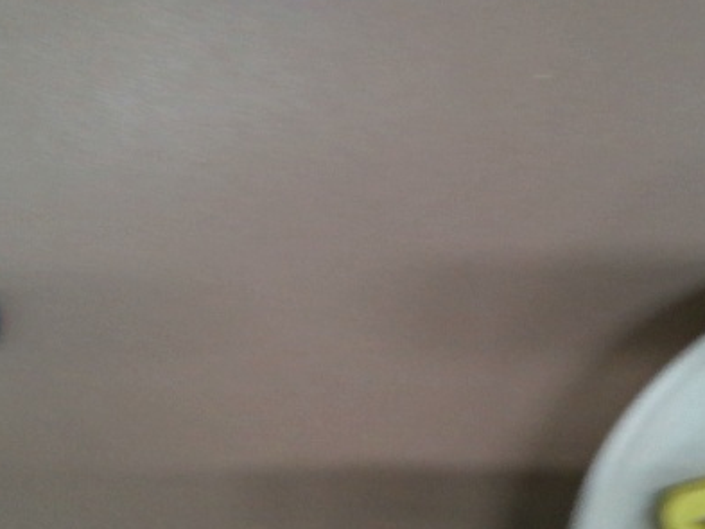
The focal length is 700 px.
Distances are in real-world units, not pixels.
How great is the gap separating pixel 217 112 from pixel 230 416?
10.1cm

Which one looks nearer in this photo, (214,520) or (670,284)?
(670,284)

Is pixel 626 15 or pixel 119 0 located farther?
pixel 119 0

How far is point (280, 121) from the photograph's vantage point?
22.1 cm

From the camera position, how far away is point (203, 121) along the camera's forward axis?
8.83 inches

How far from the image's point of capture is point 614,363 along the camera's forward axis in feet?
0.70

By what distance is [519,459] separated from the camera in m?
0.22

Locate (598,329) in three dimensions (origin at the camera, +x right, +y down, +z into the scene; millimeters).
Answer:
(77, 20, 214)

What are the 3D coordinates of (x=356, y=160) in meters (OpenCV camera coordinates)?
(0.001, -0.032, 0.219)

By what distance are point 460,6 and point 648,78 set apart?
0.06 metres

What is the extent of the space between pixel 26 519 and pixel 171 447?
66 mm

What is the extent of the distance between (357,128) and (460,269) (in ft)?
0.18

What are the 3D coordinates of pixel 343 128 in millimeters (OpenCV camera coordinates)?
(-3, -42, 218)

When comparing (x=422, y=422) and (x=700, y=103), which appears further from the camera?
(x=422, y=422)

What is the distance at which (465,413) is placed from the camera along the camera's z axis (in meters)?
0.22

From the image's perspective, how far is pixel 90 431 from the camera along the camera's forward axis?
244 millimetres

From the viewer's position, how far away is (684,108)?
203 mm

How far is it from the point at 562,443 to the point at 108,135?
0.18 m

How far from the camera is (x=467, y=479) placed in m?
0.23

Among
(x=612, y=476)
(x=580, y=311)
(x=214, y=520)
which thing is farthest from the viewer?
(x=214, y=520)

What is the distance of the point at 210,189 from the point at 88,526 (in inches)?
5.18

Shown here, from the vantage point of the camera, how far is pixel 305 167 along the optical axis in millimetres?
221

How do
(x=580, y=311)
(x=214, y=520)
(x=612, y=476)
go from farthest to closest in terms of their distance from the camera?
1. (x=214, y=520)
2. (x=580, y=311)
3. (x=612, y=476)
